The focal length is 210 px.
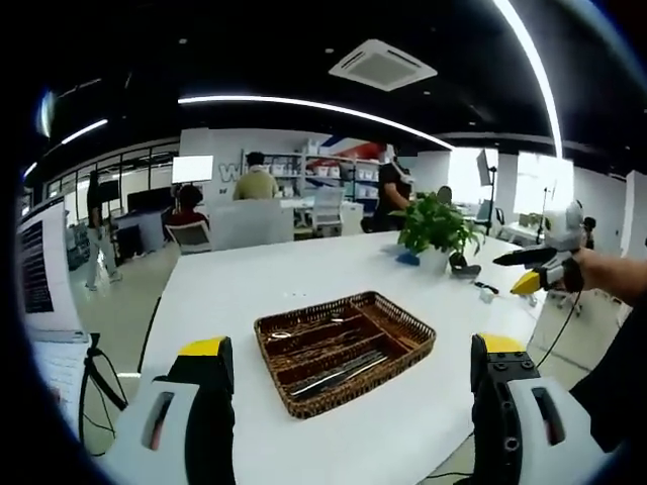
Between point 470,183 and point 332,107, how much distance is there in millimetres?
3794

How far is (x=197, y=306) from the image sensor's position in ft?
1.711

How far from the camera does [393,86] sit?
2.117 meters

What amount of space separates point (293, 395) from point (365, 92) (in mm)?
4027

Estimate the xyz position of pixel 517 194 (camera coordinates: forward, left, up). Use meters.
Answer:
(3.636, -4.063, 1.269)

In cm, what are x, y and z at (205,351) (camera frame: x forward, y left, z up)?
(8.3, 7.1, -5.3)

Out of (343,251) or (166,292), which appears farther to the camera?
(343,251)

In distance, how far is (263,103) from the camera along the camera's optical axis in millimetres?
3678

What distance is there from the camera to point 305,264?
2.993 ft

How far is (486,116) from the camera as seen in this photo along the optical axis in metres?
2.750

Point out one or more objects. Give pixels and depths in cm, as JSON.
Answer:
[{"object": "white table", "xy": [253, 293], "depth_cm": 64.3}, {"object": "potted plant", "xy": [437, 234], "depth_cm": 77.3}, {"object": "brown wicker tray", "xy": [344, 351], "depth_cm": 38.7}]

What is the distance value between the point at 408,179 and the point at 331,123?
4.537 m

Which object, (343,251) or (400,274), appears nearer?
(400,274)

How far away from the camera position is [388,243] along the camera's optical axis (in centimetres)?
130.8

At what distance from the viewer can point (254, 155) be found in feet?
7.432

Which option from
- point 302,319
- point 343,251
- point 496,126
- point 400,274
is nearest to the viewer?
point 302,319

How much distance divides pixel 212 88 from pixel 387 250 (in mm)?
3748

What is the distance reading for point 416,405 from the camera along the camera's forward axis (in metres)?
0.289
